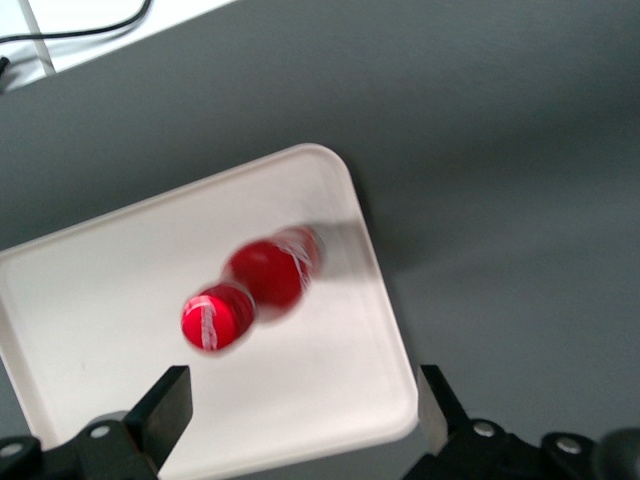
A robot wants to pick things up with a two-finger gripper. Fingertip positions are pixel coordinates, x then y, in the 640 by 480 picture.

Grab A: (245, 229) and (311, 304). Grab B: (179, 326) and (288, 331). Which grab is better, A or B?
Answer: B

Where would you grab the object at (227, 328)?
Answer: [[199, 270], [263, 343]]

